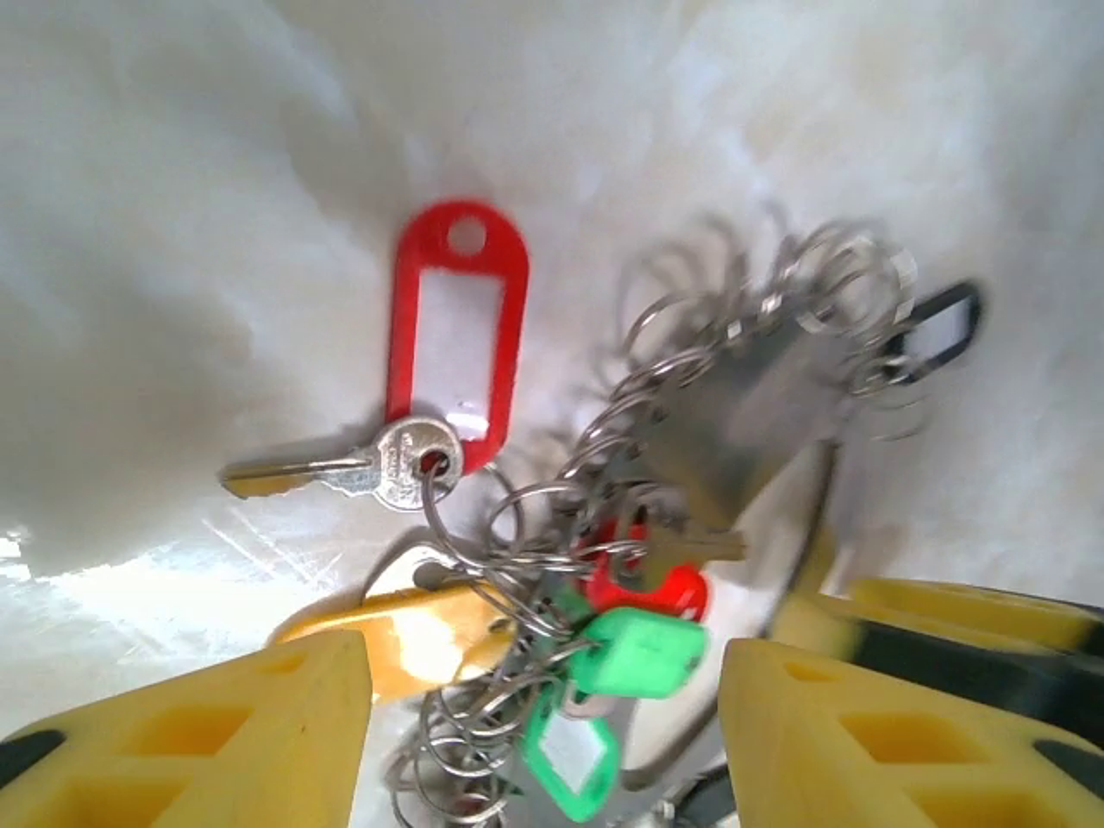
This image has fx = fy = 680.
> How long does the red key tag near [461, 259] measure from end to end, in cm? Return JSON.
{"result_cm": 3.9}
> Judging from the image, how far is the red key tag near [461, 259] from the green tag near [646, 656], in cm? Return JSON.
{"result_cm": 10.3}
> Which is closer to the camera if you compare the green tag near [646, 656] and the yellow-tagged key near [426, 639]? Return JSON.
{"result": "yellow-tagged key"}
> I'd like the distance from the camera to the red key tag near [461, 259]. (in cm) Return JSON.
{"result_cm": 11.5}
